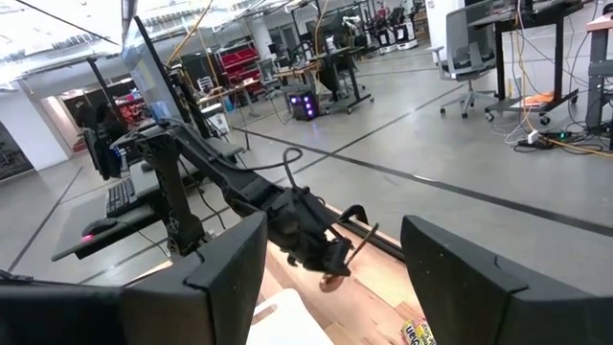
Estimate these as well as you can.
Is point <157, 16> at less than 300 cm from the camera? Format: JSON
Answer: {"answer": false}
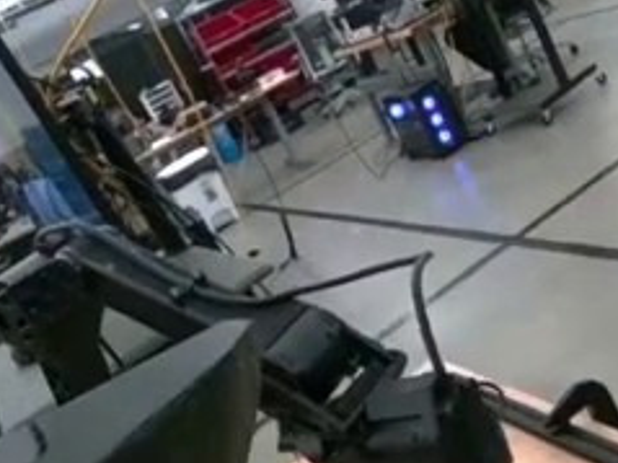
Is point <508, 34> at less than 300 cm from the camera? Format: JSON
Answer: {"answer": false}
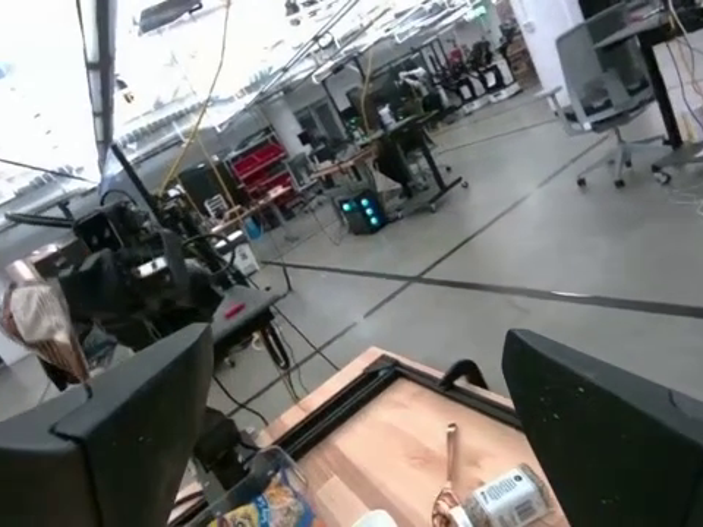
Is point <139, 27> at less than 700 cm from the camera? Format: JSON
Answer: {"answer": true}
